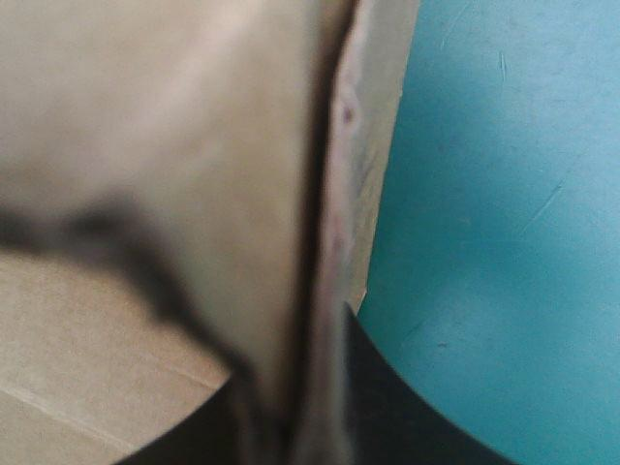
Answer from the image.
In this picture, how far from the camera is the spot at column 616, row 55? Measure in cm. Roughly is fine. 17 centimetres
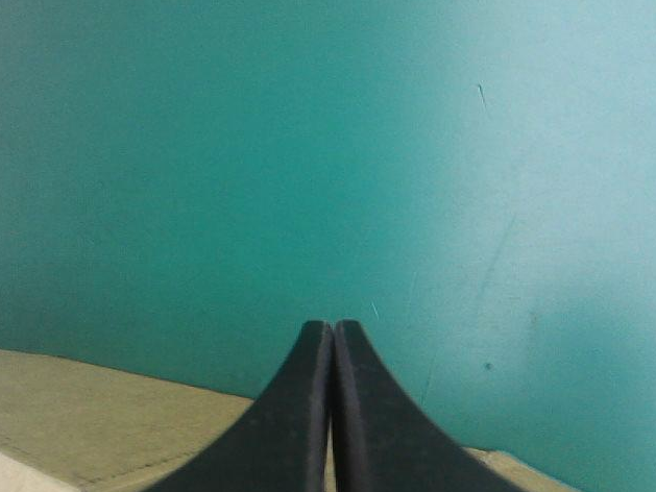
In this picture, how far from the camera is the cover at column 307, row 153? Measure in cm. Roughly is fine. 38 centimetres
